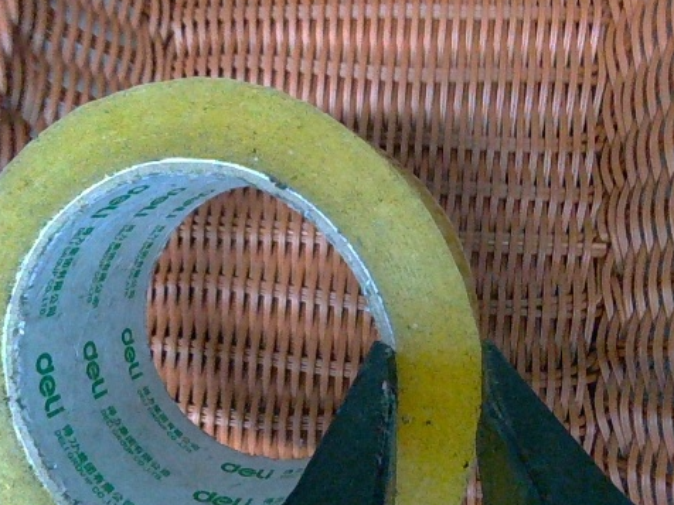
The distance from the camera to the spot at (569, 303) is 18.9 centimetres.
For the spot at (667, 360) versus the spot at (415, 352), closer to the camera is the spot at (415, 352).
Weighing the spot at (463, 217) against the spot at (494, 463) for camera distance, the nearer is the spot at (494, 463).
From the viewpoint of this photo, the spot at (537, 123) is 19.7 centimetres away.
